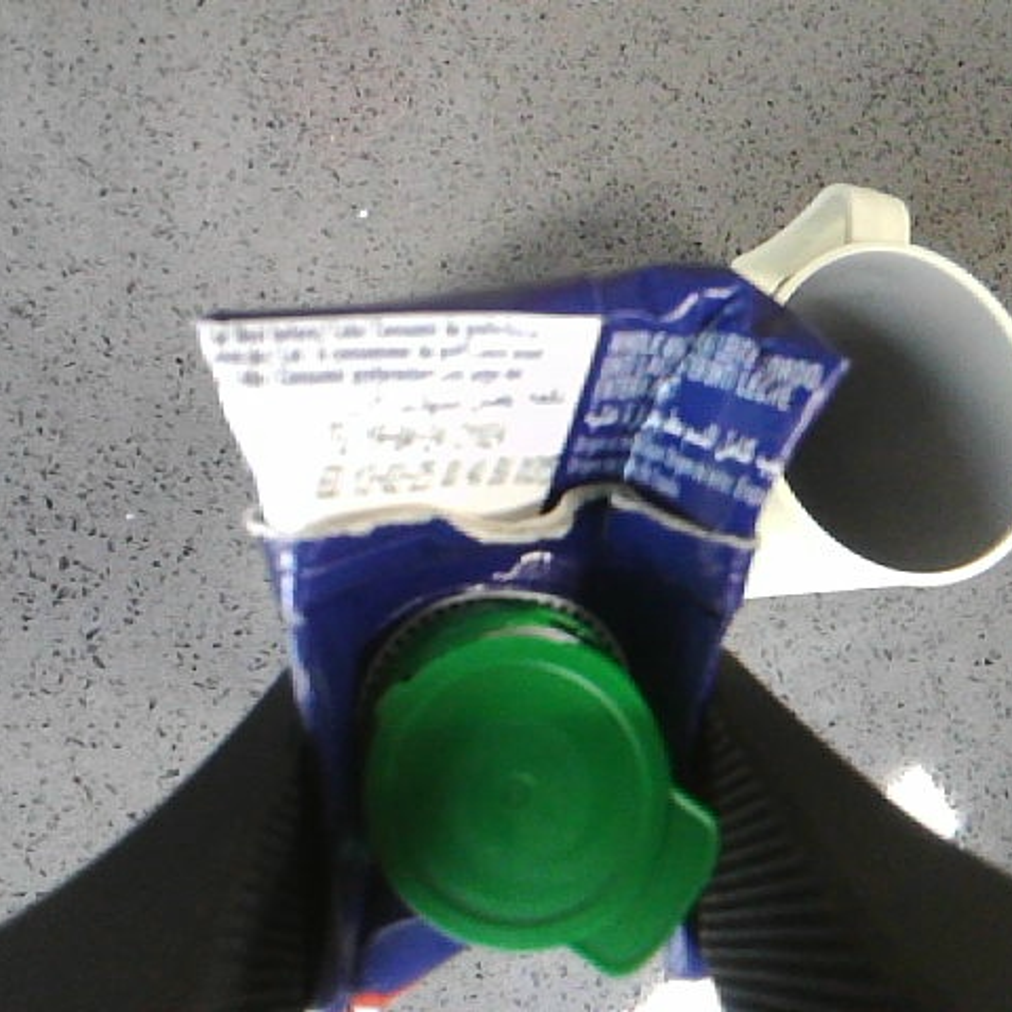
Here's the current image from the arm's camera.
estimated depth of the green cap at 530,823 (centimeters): 8.8
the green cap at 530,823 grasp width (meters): 0.026
